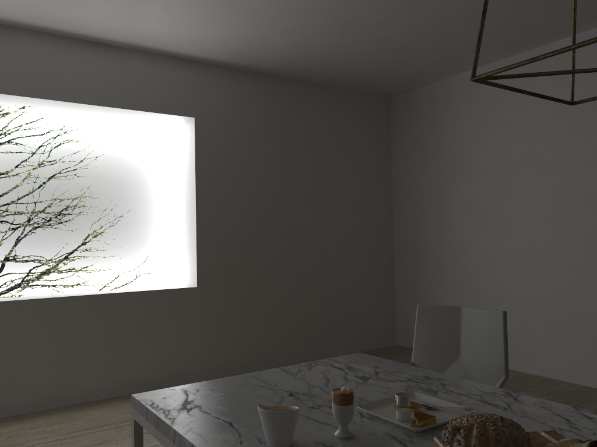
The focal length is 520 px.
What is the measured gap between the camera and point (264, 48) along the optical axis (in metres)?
3.63

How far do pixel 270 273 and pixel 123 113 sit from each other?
1.64 meters

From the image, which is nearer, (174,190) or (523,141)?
(523,141)

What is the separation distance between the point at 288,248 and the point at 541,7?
245 centimetres

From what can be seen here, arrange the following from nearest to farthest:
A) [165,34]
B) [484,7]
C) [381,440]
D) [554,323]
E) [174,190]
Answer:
[484,7], [381,440], [165,34], [554,323], [174,190]

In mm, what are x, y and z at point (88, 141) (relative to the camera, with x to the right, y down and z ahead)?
(-1548, -608, 3809)

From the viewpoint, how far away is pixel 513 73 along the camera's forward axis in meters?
3.90

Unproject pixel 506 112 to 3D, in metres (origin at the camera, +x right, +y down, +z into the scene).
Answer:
(1.59, -0.85, 3.94)

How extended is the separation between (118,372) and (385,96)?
3.35 meters

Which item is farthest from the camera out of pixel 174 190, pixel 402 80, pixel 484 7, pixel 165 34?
pixel 402 80

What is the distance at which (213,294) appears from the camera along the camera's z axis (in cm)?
388

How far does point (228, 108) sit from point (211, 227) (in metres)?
0.94

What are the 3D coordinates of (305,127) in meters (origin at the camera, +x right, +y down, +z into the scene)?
(0.06, -0.82, 4.42)

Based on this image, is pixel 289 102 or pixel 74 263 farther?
pixel 289 102

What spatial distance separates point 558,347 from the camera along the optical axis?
361 centimetres

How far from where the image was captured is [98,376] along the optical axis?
3.40 m

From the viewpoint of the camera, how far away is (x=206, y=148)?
3890 mm

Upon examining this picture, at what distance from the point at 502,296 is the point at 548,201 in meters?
0.81

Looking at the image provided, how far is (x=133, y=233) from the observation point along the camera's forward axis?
3967mm

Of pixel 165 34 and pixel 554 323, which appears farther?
pixel 554 323

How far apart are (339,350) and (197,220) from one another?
68.5 inches

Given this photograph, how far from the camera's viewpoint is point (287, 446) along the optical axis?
1085 mm

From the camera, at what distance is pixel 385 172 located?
194 inches
